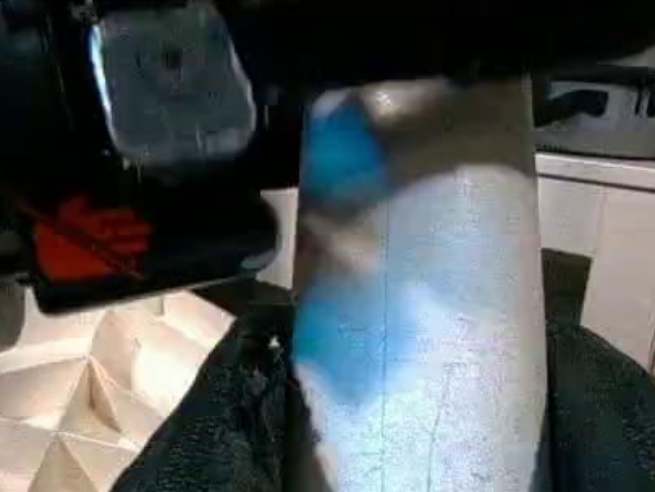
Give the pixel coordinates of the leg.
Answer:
(413, 431)

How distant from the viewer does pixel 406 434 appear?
8.3 cm

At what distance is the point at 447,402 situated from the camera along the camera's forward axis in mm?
84

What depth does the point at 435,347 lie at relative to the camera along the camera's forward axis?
3.41 inches

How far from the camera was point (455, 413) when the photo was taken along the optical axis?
0.08 metres

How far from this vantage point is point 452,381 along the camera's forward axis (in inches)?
3.34
